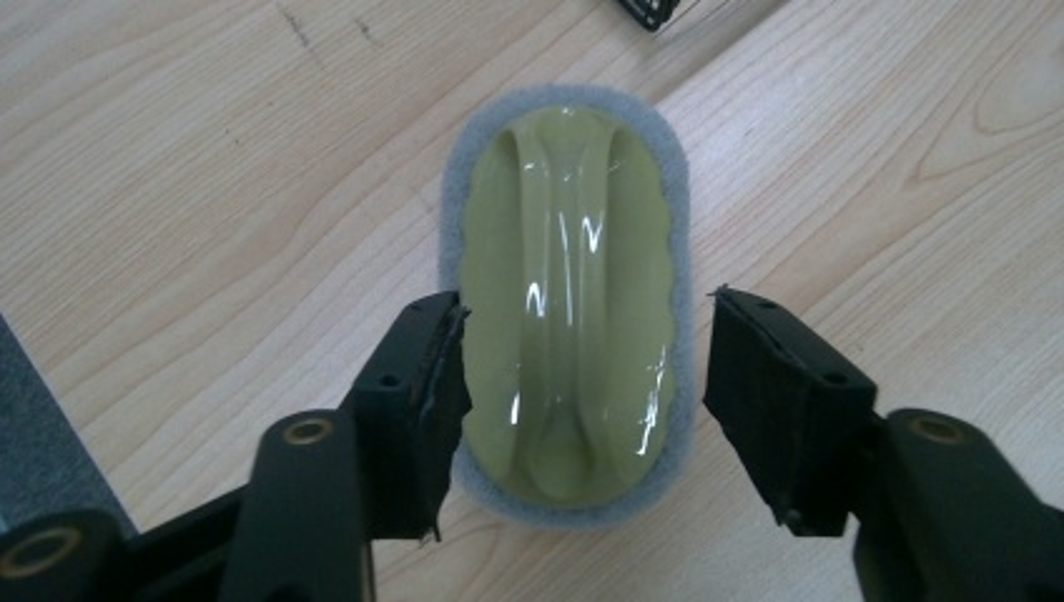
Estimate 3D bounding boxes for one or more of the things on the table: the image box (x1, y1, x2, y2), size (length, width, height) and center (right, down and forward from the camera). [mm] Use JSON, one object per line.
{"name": "black plastic part", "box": [705, 288, 878, 537], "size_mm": [46, 17, 92], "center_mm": [49, 23, 132]}

